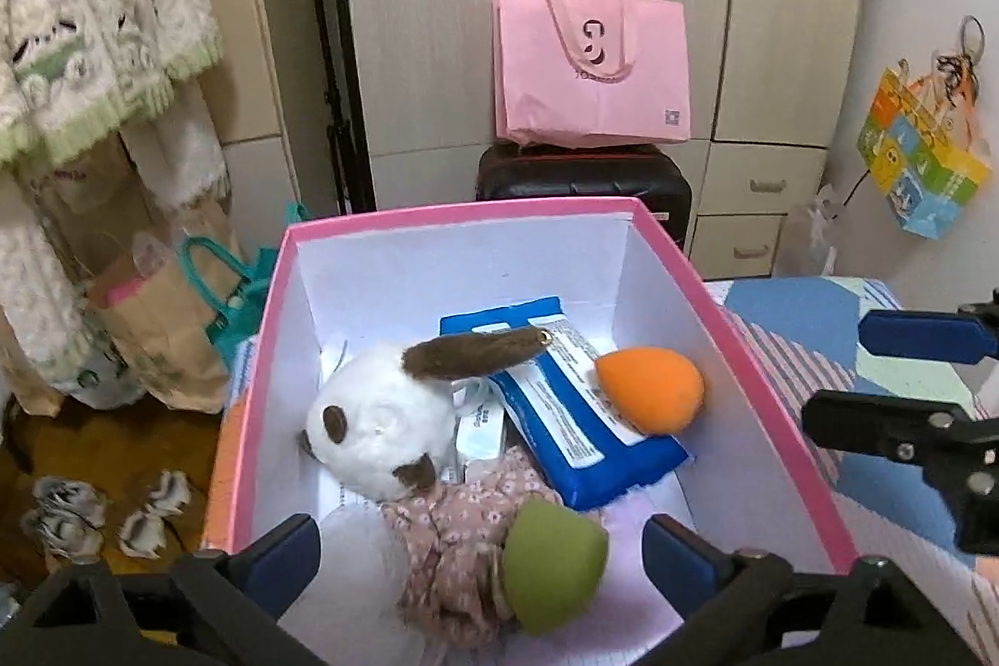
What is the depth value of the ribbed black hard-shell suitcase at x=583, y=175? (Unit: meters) 0.843 meters
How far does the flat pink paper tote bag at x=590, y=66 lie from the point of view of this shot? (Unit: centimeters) 77.5 centimeters
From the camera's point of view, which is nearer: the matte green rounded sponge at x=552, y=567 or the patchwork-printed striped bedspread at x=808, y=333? the matte green rounded sponge
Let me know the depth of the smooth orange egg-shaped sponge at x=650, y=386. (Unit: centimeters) 25.2 centimeters
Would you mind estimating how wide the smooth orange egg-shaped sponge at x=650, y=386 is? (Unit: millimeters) 51 millimeters
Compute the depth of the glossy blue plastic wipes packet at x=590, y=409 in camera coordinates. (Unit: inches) 10.7 inches
